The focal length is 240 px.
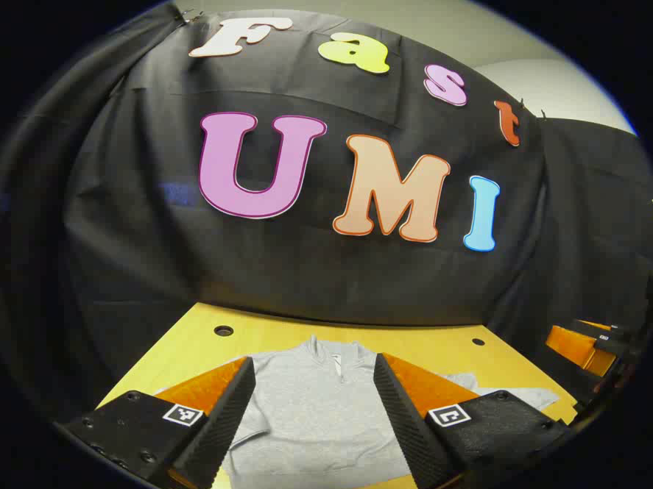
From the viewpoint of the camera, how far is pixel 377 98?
478 millimetres

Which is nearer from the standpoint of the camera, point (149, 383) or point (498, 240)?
point (149, 383)

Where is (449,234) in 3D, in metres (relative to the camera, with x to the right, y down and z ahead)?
(0.345, -0.037, 0.598)

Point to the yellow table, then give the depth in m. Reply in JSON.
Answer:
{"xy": [288, 329], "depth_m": 0.587}

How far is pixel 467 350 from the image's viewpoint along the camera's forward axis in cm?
55.1

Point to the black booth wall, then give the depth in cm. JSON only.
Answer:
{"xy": [318, 267], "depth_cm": 58.4}

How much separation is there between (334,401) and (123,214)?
2.227ft

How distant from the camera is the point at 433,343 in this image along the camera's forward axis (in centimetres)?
60.5

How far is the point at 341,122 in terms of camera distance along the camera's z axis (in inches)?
19.18

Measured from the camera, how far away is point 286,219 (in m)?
0.537

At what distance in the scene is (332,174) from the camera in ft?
1.702

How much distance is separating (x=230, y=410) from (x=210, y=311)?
0.593 m

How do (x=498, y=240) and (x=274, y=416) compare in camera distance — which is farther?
(x=498, y=240)

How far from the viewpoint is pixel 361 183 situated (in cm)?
52.7

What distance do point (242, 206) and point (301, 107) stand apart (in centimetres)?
30.6

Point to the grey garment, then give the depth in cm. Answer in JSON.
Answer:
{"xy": [318, 421], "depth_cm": 28.3}

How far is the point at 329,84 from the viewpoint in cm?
45.8

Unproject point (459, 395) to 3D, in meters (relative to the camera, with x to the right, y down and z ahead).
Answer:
(0.064, 0.078, 0.075)

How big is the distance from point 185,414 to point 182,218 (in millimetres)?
556

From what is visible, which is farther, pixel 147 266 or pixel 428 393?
pixel 147 266
